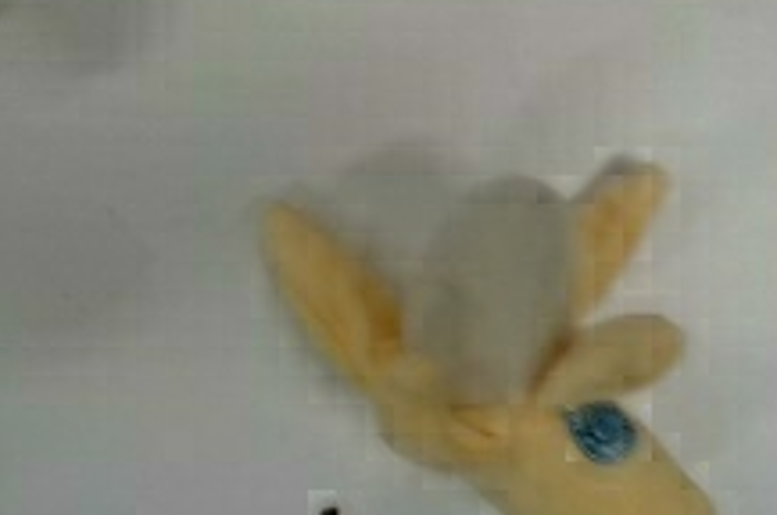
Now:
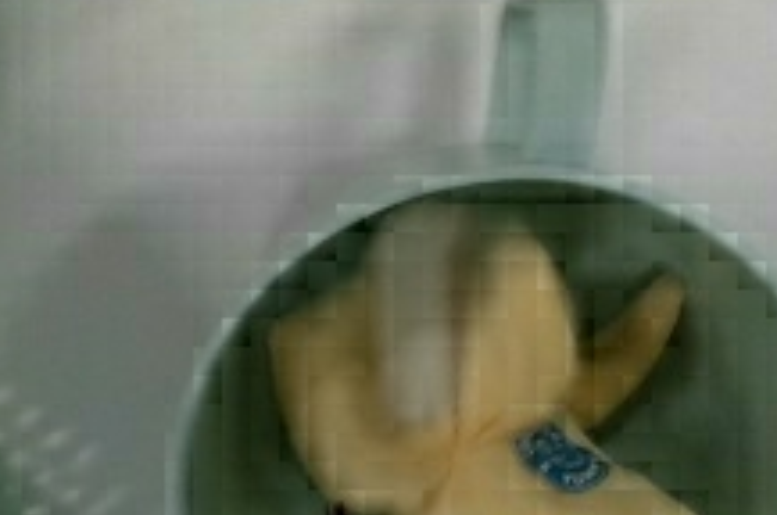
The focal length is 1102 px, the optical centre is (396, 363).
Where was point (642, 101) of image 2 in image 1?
out of view
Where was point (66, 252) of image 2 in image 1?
out of view
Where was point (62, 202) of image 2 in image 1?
out of view
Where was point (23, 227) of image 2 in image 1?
out of view
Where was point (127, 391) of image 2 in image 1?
out of view
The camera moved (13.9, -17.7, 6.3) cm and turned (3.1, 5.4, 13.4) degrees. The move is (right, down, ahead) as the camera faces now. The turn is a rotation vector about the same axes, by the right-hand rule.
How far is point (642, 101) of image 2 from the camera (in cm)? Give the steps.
Same point in image 1: out of view, so can't triangulate
Estimated depth ≈ 25.7 cm
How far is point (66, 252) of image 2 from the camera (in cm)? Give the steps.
Same point in image 1: out of view, so can't triangulate
Estimated depth ≈ 26.6 cm
